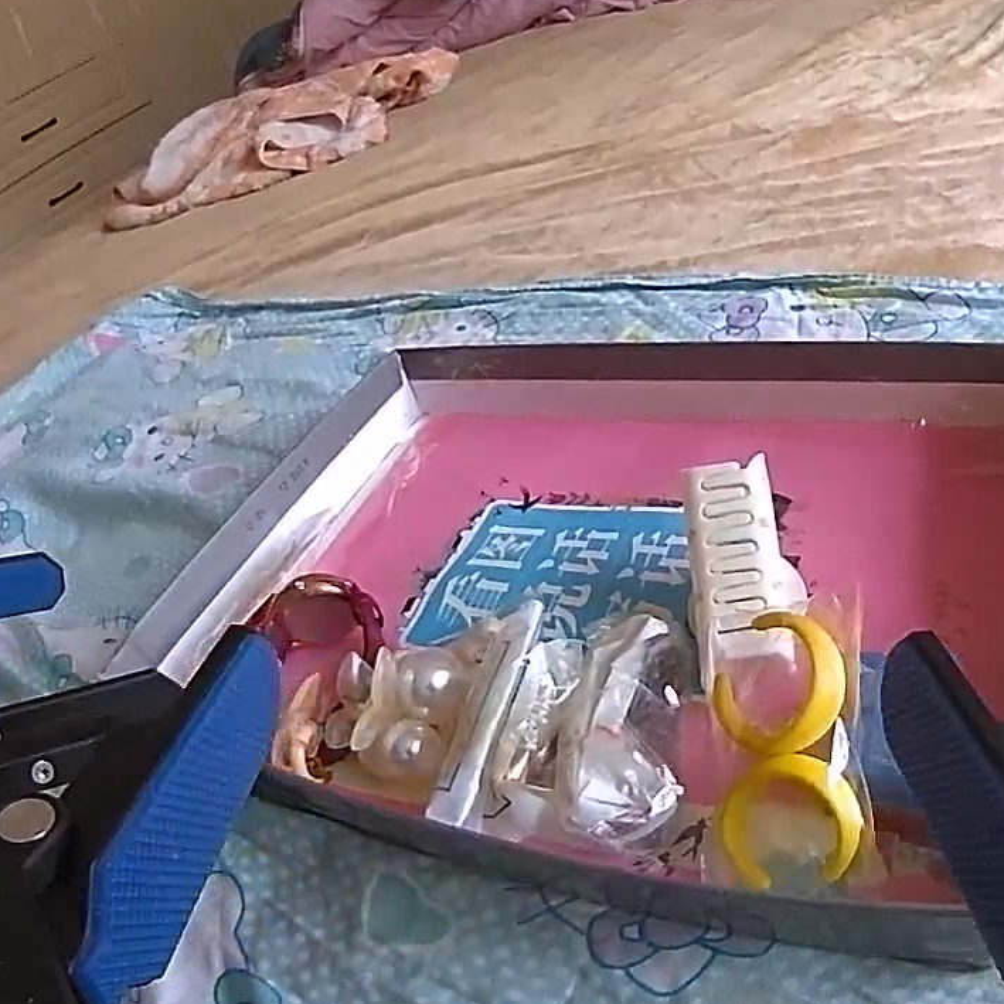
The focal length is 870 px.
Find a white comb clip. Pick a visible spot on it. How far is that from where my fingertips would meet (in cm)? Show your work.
Where the fingertips would meet: at (587, 652), depth ≈ 12.9 cm
White comb clip: at (741, 579), depth ≈ 24.7 cm
Forward = object depth − fingertip depth = 24.7 − 12.9 = 11.8 cm
Right of the fingertips ≈ 4.6 cm
Down from the fingertips ≈ 1.2 cm
Straight-line distance = √(forward² + right² + down²) = √(11.8² + 4.6² + 1.2²) = 12.7 cm
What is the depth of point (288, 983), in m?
0.206
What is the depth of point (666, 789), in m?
0.210
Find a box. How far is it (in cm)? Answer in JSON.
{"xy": [906, 458], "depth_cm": 32.4}
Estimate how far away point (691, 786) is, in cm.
23.5
